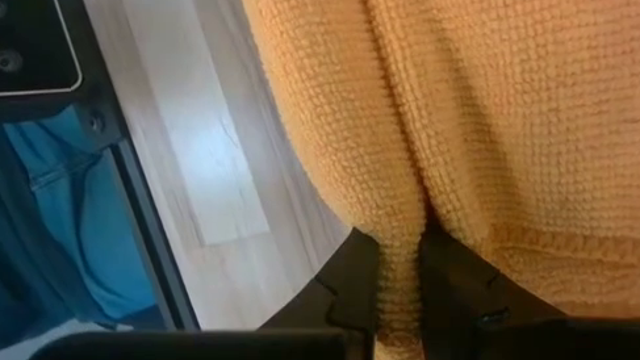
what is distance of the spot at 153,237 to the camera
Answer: about 185 millimetres
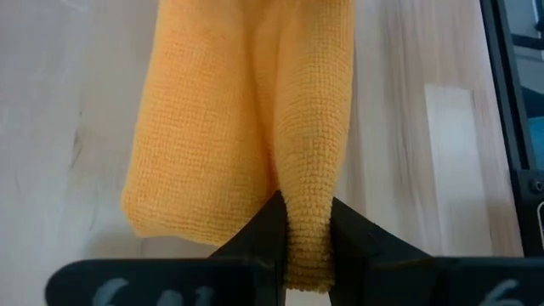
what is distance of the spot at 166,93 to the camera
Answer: about 117 millimetres
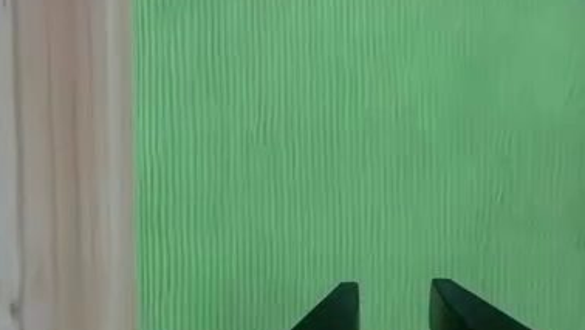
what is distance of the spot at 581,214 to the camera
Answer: about 150 millimetres
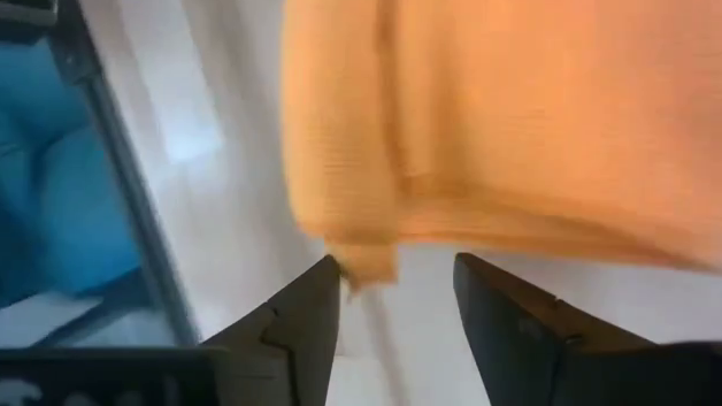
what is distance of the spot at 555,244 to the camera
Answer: about 116 millimetres
